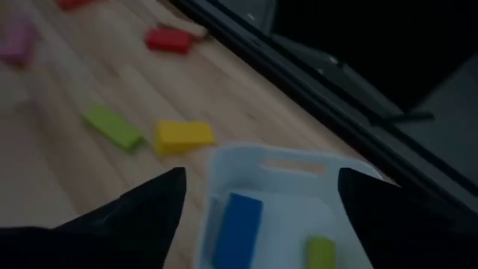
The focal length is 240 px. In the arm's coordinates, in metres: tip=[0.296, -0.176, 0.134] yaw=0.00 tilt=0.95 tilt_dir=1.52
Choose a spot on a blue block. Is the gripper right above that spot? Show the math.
Blue block: at (236, 221)
Where the gripper would land: (243, 232)
Offset right in the picture ≈ -0.006 m
Offset up in the picture ≈ 0.009 m
Picture right, in the arm's axes = (cos(yaw), sin(yaw)) = (cos(0.00), sin(0.00)) = (1.000, 0.000)
Picture up, in the arm's axes = (-sin(yaw), cos(yaw)) = (0.000, 1.000)
Move = offset right · picture right + offset up · picture up = -0.006 · (1.000, 0.000) + 0.009 · (0.000, 1.000) = (-0.006, 0.009) m
New position = tip + move = (0.296, -0.176) + (-0.006, 0.009) = (0.290, -0.167) m
Length of the move = √((-0.006)² + 0.009²) = 0.011 m
Lined up (within 0.02 m)? 0.011 < 0.02, so yes
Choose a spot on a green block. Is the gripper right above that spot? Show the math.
Green block: at (320, 252)
Where the gripper would land: (243, 232)
Offset right in the picture ≈ 0.071 m
Offset up in the picture ≈ -0.012 m
Picture right, in the arm's axes = (cos(yaw), sin(yaw)) = (cos(0.00), sin(0.00)) = (1.000, 0.000)
Picture up, in the arm's axes = (-sin(yaw), cos(yaw)) = (0.000, 1.000)
Move = offset right · picture right + offset up · picture up = 0.071 · (1.000, 0.000) + (-0.012) · (0.000, 1.000) = (0.071, -0.012) m
New position = tip + move = (0.296, -0.176) + (0.071, -0.012) = (0.367, -0.188) m
Length of the move = √(0.071² + (-0.012)²) = 0.072 m
Lined up (within 0.02 m)? 0.072 ≥ 0.02, so no
